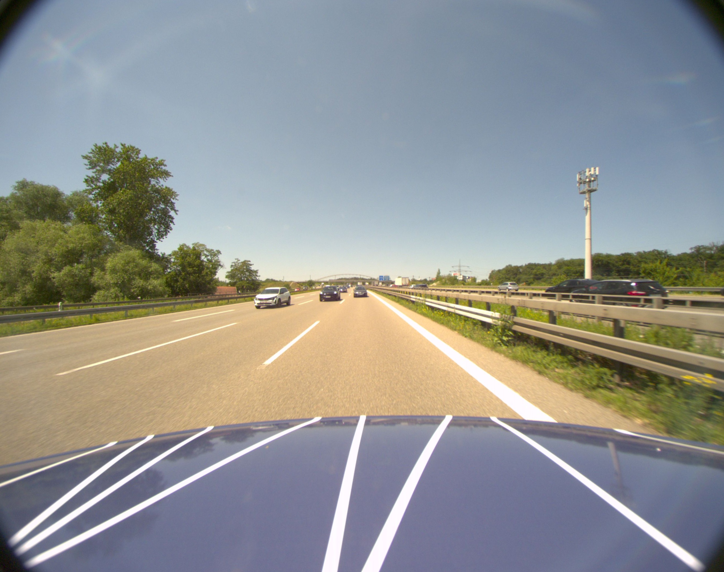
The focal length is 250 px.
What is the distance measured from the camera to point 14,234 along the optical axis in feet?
119

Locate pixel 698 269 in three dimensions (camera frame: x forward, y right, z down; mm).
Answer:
(25487, 33565, -1979)

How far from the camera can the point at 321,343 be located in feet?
24.8

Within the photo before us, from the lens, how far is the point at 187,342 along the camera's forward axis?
833 cm

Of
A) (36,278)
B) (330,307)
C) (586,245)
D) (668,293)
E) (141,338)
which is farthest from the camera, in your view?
(586,245)

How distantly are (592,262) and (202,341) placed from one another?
96.2 m

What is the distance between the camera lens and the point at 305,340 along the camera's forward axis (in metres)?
8.01

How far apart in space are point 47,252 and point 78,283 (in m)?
6.41

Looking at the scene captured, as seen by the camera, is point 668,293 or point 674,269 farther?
point 674,269

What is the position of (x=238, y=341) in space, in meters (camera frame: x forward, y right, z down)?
(8.22, -4.03, 1.68)

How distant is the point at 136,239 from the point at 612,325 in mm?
61004

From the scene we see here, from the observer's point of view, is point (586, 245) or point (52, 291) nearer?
point (52, 291)

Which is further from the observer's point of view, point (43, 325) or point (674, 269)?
point (674, 269)

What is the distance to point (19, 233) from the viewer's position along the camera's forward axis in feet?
118

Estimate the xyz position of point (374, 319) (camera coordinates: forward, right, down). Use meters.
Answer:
(12.17, 0.53, 1.47)

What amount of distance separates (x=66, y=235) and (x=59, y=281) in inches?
290

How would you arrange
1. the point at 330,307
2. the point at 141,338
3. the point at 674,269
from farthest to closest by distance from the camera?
the point at 674,269
the point at 330,307
the point at 141,338

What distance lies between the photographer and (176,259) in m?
55.2

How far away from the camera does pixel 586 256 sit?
2891 inches

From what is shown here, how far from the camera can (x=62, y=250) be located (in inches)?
1316

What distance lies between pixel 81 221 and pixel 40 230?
37.6ft

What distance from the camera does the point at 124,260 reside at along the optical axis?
36503mm

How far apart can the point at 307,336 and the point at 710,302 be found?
14.4 metres
